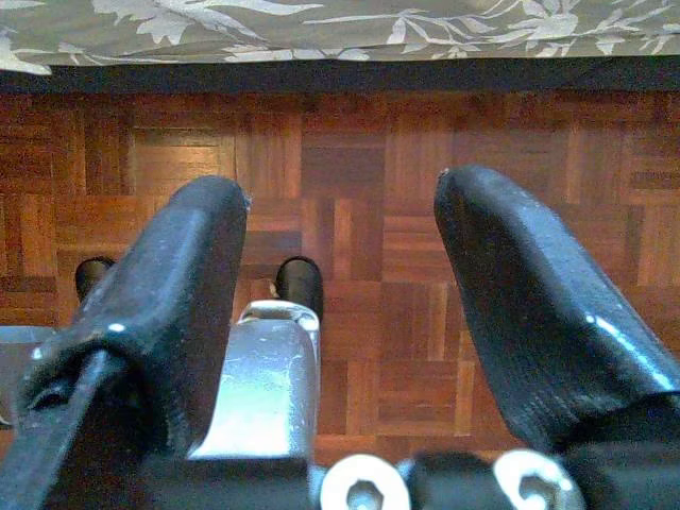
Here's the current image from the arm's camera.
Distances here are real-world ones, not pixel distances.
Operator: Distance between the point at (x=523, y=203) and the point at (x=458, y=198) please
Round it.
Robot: roughly 2 cm
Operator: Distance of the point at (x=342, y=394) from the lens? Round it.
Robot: The depth is 70 cm.
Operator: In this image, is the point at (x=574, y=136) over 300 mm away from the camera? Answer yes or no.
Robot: Yes
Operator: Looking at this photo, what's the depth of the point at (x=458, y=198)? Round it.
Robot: It's roughly 9 cm from the lens.
